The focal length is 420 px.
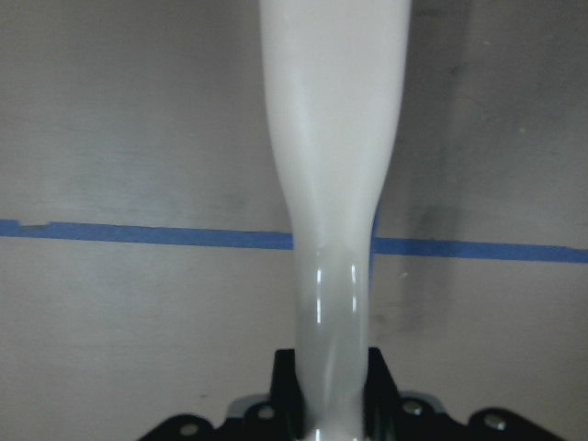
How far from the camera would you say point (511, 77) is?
0.211m

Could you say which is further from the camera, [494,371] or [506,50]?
[494,371]

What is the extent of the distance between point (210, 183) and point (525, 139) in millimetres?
166

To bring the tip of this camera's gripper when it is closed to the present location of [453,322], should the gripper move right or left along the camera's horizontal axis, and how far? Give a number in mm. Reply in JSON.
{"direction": "right", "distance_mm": 82}

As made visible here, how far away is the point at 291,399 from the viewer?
0.125 m

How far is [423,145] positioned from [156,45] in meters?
0.141

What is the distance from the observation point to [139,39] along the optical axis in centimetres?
20.0

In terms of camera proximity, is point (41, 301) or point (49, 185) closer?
point (49, 185)

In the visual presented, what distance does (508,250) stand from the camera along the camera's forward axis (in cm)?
24.2

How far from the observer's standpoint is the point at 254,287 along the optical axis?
0.245 m

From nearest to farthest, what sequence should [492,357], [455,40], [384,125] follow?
[384,125] < [455,40] < [492,357]

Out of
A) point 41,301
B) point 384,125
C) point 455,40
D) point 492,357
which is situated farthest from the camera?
point 492,357

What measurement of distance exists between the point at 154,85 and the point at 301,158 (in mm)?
117

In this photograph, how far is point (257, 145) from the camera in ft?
0.716

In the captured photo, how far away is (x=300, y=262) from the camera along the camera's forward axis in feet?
0.443

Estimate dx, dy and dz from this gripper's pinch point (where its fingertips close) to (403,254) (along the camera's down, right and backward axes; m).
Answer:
(-0.039, 0.048, -0.082)

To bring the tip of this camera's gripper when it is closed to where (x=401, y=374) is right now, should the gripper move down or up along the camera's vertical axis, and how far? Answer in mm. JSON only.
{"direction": "down", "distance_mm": 39}

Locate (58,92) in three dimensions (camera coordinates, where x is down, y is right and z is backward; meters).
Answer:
(-0.061, -0.118, -0.207)

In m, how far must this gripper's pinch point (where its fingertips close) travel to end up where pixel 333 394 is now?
0.029

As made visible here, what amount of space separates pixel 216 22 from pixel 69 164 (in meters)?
0.104

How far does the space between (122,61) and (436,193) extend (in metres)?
0.173

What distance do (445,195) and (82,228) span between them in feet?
0.648

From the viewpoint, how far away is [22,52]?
0.656 feet

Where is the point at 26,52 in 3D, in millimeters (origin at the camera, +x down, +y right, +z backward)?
(-78, -130, -200)

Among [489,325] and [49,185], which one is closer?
[49,185]

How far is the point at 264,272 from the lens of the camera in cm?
24.2

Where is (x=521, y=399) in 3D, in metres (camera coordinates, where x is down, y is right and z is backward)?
(0.120, 0.146, -0.278)
